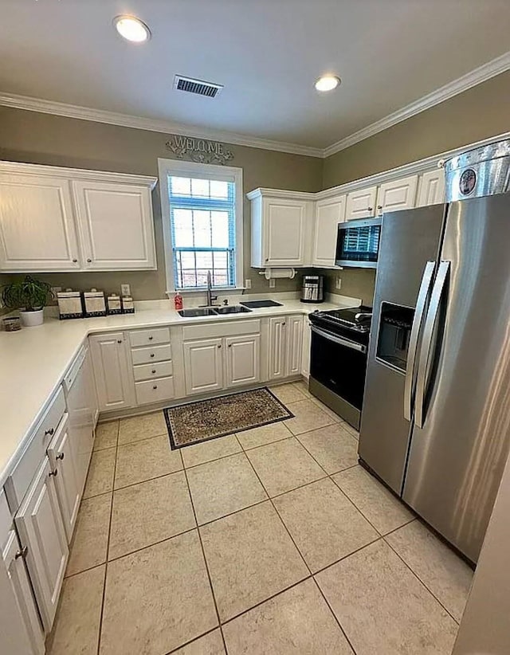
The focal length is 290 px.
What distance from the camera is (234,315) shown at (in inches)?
117

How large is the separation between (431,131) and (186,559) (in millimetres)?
3507

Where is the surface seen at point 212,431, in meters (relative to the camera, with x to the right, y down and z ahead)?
(-0.38, 0.92, 2.62)

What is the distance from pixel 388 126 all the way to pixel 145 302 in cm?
297

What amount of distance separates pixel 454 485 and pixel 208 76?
301 cm

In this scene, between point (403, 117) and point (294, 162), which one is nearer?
point (403, 117)

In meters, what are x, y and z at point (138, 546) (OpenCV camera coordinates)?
(-0.63, 1.19, 1.60)

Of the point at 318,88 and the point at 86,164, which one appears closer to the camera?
the point at 318,88

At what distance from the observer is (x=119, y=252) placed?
8.95 feet

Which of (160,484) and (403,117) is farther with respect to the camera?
(403,117)

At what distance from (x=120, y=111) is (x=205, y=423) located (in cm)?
293

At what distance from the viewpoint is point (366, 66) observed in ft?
6.57

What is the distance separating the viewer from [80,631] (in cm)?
123

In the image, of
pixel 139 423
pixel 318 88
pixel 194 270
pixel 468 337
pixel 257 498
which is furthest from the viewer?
pixel 194 270

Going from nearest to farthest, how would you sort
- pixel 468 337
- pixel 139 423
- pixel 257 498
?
pixel 468 337
pixel 257 498
pixel 139 423

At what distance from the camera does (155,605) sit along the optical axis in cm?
133

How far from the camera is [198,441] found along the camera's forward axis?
2.48m

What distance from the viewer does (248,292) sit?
367cm

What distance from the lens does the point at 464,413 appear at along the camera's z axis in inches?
55.9

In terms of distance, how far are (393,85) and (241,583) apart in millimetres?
3357

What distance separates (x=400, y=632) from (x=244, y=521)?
0.86m

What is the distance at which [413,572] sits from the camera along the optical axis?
1.48 meters

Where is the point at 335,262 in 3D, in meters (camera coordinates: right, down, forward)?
(0.81, -0.65, 2.95)
